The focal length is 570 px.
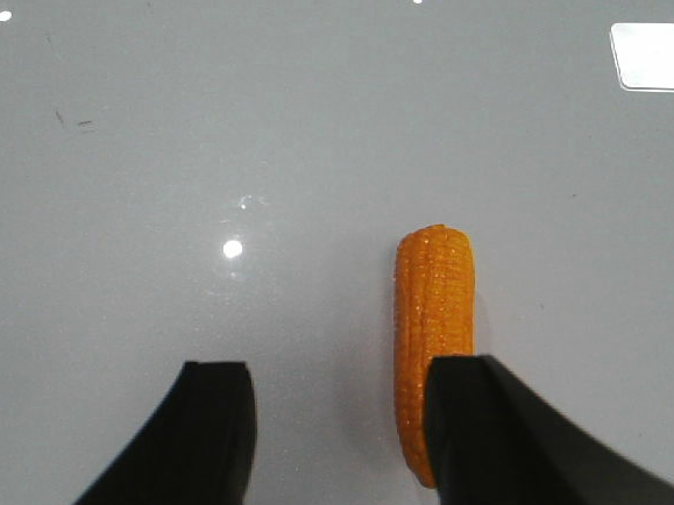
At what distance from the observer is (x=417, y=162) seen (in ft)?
1.299

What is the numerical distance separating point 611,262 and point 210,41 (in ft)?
1.116

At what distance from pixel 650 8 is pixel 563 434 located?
0.486 meters

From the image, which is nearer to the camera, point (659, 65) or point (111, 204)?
point (111, 204)

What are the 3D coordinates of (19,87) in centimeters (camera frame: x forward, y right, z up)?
(44.3, -24.7, 12.8)

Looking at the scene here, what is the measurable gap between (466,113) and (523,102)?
0.042m

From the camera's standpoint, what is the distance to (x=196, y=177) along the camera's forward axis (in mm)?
396

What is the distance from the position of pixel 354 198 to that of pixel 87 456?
0.218 m

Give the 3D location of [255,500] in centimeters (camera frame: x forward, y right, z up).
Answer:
(29.5, -4.2, -12.7)

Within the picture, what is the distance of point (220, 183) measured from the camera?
0.393 meters

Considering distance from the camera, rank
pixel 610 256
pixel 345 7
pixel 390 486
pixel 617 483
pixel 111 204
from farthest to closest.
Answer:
pixel 345 7 > pixel 111 204 > pixel 610 256 > pixel 390 486 > pixel 617 483

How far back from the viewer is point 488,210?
1.230 feet

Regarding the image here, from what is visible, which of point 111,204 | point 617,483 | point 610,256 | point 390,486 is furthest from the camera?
point 111,204

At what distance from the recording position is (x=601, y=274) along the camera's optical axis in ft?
1.149

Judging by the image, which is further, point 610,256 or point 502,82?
point 502,82

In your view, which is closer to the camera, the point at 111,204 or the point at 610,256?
the point at 610,256

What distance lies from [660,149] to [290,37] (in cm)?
28.4

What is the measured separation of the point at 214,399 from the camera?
0.098 m

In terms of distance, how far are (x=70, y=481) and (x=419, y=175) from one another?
0.276 metres

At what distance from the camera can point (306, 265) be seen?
0.360 meters

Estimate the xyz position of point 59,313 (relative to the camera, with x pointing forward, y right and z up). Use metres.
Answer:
(0.348, -0.168, -0.037)

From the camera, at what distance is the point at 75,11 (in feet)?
1.596

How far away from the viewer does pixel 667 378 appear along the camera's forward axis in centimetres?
31.8
